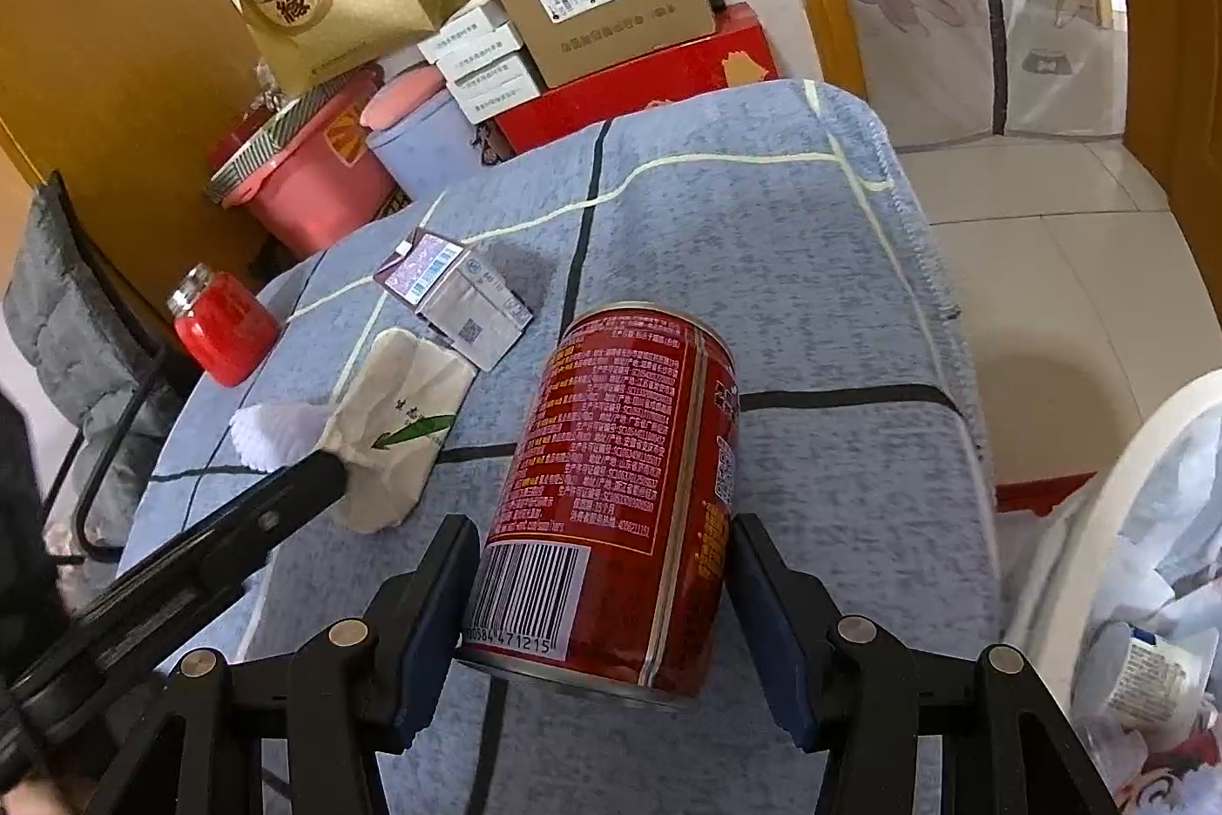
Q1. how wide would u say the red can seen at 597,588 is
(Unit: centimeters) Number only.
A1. 4.6

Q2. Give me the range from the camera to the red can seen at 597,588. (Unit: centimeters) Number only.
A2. 8.8

